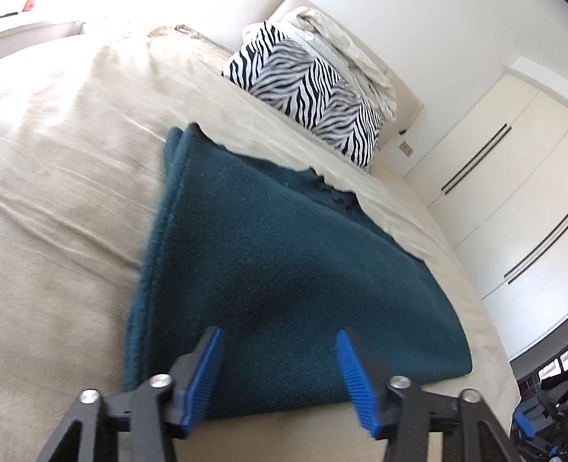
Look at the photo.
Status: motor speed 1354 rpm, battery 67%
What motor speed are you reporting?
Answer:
1354 rpm
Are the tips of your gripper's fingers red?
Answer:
No, they're blue.
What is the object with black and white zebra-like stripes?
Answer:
It is a pillow.
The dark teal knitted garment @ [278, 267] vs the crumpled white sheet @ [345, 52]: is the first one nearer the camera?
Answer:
Yes
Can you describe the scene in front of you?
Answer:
I'm looking at a bed with a pale beige cover, with a dark teal garment lying on it in front of my gripper. A black-and-white patterned pillow and some bundled white bedding are further back. Pale cabinets with long dark handles stand on the right.
